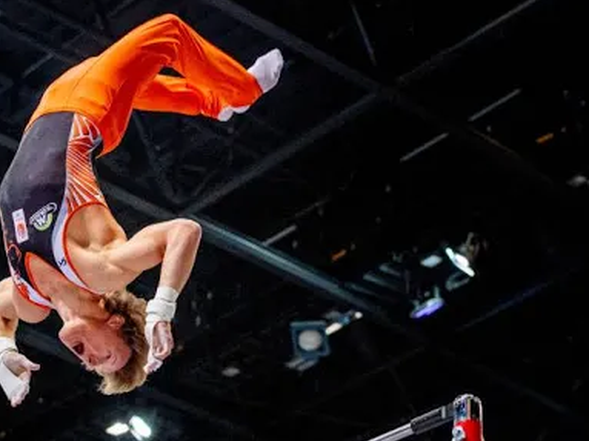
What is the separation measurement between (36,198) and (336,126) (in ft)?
13.8

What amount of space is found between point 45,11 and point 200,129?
1504 millimetres

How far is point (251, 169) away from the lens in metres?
10.9

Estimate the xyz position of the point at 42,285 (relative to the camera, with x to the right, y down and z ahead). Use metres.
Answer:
(-0.99, 0.25, 6.74)

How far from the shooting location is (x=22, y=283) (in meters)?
6.86

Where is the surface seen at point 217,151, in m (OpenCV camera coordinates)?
(-0.51, -0.46, 11.47)

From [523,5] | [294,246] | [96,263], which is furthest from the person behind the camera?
[294,246]

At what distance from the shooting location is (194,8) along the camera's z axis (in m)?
10.5

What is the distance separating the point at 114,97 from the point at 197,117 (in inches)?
161

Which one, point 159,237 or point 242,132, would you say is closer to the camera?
point 159,237

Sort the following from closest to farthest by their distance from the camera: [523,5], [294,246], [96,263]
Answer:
[96,263], [523,5], [294,246]

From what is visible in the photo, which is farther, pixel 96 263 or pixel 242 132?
pixel 242 132

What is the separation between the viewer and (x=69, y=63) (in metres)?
10.4

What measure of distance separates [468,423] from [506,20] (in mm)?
4567

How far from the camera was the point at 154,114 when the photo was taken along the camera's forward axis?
11184mm

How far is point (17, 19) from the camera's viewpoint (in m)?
10.6

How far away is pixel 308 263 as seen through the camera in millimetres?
11538

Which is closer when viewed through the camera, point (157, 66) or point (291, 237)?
point (157, 66)

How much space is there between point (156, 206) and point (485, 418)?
383 cm

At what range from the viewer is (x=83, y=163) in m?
6.77

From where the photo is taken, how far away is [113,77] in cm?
699

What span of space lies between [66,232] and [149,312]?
0.53 meters

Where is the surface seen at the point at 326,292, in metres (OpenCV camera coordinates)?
(0.22, 0.50, 11.75)
